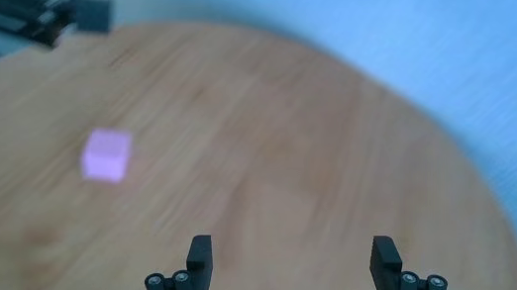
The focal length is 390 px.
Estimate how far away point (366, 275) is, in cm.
33.7
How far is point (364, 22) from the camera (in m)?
0.504
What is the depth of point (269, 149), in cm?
40.7
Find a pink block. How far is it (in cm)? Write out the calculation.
Location: (106, 150)
Opposite edges: (102, 179), (109, 128)
Apparent size = √((109 − 102)² + (179 − 128)²) = 51 px
Real size ≈ 4.5 cm
Depth = focal length × real size ÷ apparent size = 390 × 4.5 ÷ 51 = 34.4 cm
